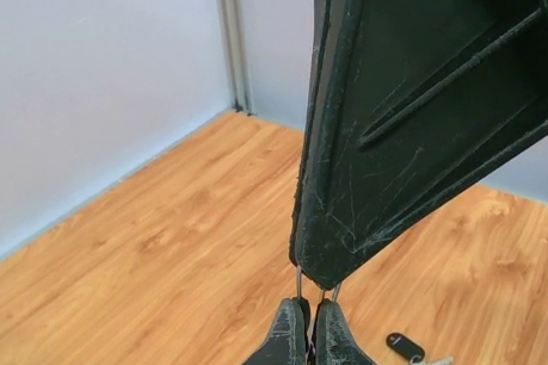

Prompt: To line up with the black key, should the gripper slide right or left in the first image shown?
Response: right

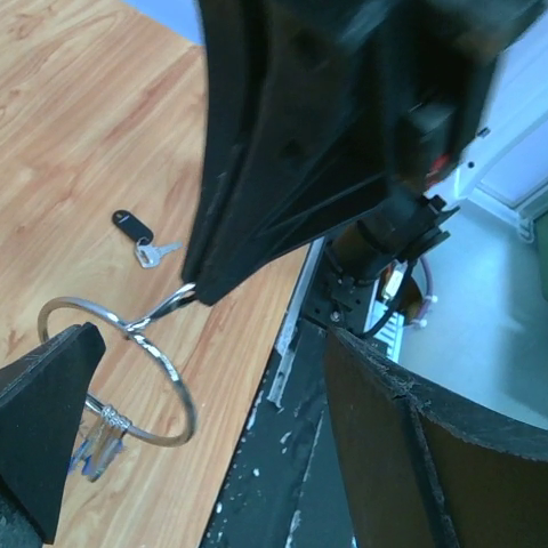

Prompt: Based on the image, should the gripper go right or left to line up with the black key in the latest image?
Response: left

